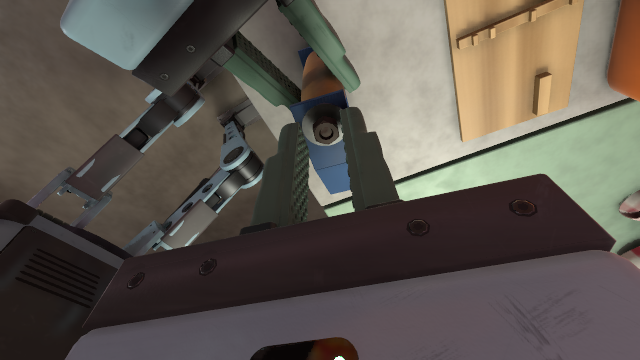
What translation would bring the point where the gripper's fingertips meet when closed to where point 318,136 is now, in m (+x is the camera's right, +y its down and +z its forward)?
(-0.003, 0.003, -0.004)

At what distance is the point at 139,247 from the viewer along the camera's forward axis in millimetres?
617

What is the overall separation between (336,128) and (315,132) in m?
0.011

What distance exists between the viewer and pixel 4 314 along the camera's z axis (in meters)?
0.283

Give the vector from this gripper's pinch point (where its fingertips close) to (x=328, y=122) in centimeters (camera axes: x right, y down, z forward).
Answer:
(0.2, -0.3, -0.9)

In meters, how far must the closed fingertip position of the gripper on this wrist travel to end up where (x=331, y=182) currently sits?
0.052

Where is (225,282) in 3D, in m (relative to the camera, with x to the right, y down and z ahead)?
(-0.021, 0.023, 0.062)

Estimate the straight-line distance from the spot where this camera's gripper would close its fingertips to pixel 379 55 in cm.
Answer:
13.3

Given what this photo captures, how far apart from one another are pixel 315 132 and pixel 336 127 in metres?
0.011

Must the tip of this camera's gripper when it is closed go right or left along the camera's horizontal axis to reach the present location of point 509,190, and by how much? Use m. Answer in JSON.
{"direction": "right", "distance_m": 0.039}

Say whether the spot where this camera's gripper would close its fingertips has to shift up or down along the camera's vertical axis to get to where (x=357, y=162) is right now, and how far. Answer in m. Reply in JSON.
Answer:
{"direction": "down", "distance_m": 0.020}

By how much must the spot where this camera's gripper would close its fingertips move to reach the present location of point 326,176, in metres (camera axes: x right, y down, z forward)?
(0.002, 0.024, 0.034)

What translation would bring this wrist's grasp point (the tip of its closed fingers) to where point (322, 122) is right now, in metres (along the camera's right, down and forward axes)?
(-0.001, -0.003, -0.009)

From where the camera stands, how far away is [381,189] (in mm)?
88

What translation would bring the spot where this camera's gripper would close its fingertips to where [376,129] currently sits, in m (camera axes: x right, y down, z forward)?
(0.057, -0.026, 0.137)

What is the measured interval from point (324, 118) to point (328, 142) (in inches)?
0.52

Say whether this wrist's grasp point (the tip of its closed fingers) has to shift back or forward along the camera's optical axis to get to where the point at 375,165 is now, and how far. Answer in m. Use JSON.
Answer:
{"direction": "back", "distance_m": 0.052}

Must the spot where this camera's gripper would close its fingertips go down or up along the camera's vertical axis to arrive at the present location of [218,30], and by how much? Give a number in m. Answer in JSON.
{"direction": "up", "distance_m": 0.040}

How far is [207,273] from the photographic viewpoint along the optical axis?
6.6 cm

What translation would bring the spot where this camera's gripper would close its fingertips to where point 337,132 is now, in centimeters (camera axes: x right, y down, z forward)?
(0.7, 0.2, -0.5)
